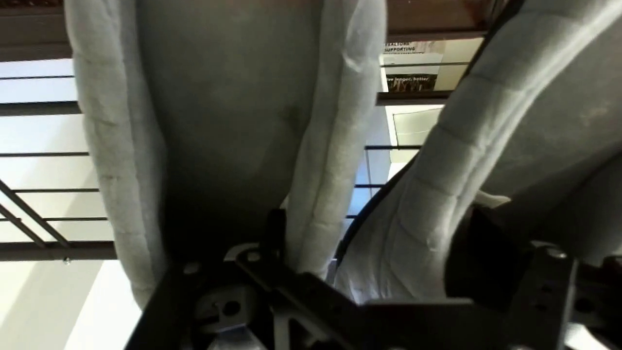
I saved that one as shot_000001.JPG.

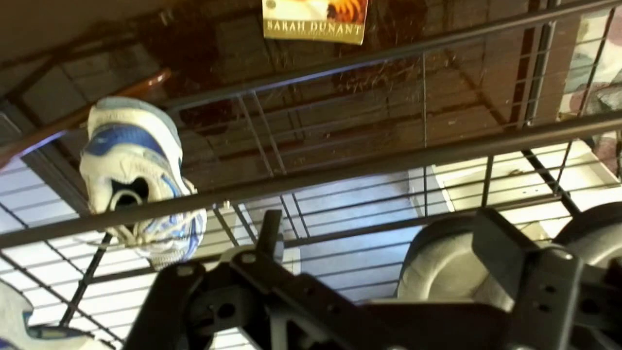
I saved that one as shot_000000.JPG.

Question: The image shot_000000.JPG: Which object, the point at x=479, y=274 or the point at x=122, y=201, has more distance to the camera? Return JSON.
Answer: {"value": "point at x=122, y=201"}

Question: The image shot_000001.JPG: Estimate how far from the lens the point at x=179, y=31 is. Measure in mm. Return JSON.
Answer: {"value_mm": 109}

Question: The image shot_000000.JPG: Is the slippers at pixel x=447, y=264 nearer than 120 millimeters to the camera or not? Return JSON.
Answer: {"value": false}

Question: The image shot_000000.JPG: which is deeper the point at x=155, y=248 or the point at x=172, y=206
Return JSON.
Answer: {"value": "point at x=155, y=248"}

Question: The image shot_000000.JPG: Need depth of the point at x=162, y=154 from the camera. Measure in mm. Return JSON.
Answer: {"value_mm": 410}

